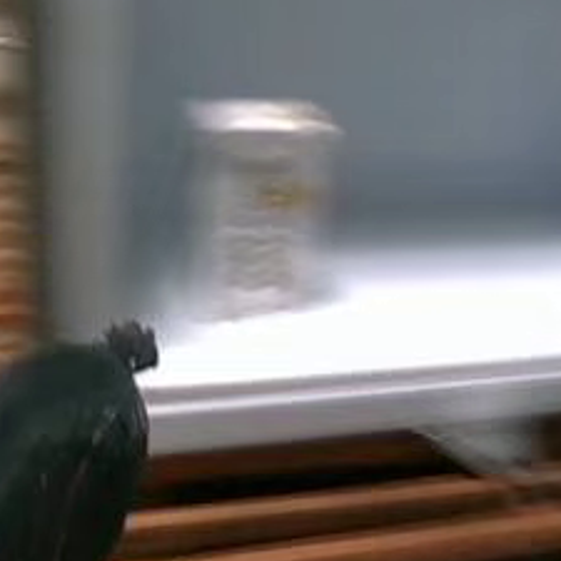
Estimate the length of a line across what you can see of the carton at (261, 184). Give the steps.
Actual size ≈ 9.9 cm
Edge pixels: (256, 312), (265, 100)
Size in pixels = √((265 − 256)² + (312 − 100)²) = 212 px
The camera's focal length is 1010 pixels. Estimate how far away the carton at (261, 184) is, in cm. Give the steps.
Depth = focal length × actual size ÷ size in pixels = 1010 × 9.9 ÷ 212 = 47.2 cm
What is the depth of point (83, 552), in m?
0.08
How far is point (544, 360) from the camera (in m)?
0.48
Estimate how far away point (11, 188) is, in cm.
36.7
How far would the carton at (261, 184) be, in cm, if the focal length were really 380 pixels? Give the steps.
Depth = focal length × actual size ÷ size in pixels = 380 × 9.9 ÷ 212 = 17.7 cm
